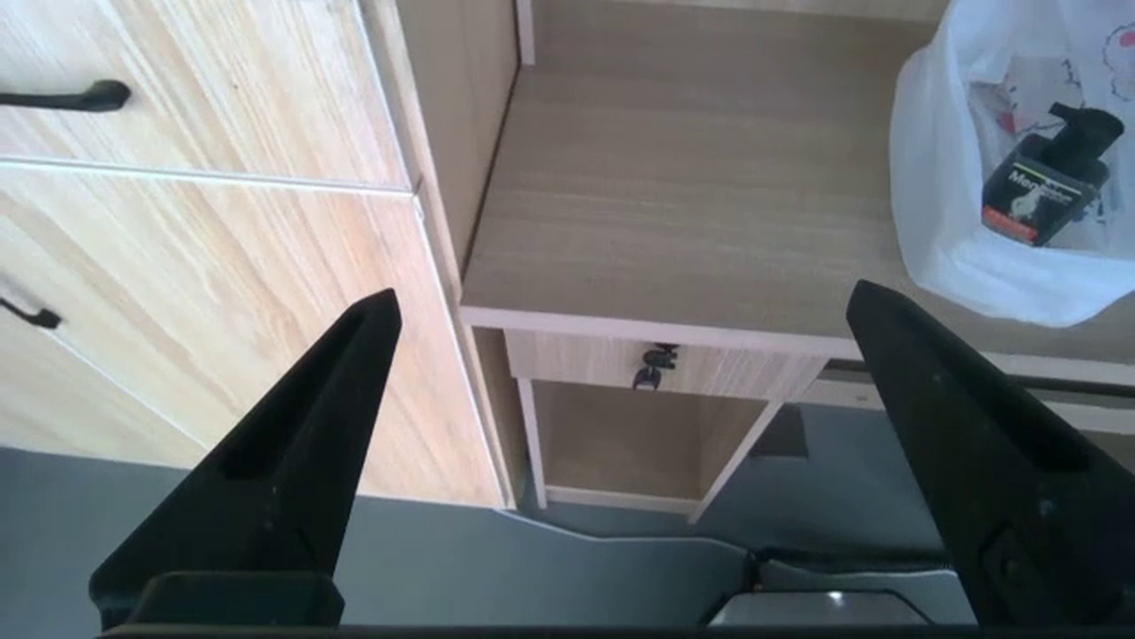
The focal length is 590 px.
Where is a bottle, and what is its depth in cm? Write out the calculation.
Position in the image: (1050, 176)
Endpoints: (1020, 144), (1088, 204)
Size in pixels = sqrt((1088 - 1020)**2 + (204 - 144)**2) = 91 px
Physical size ~ 6.1 cm
Distance = focal length * physical size / size in pixels = 590 * 6.1 / 91 = 39.5 cm
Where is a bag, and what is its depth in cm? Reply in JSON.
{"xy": [1022, 54], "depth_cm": 55.9}
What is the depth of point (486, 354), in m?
0.58
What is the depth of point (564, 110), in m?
0.58
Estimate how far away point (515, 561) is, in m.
1.01
